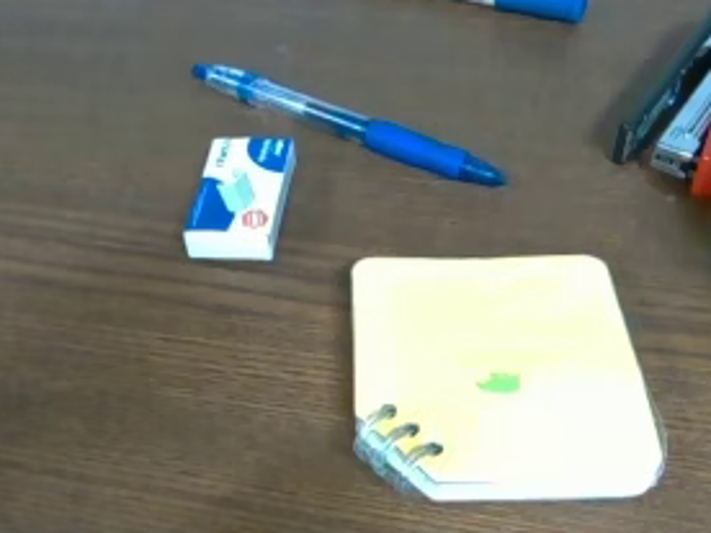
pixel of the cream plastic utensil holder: cream plastic utensil holder not visible
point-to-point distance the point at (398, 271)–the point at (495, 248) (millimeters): 43
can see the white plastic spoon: no
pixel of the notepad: (506, 379)
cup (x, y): can't see any cup
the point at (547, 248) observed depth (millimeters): 293
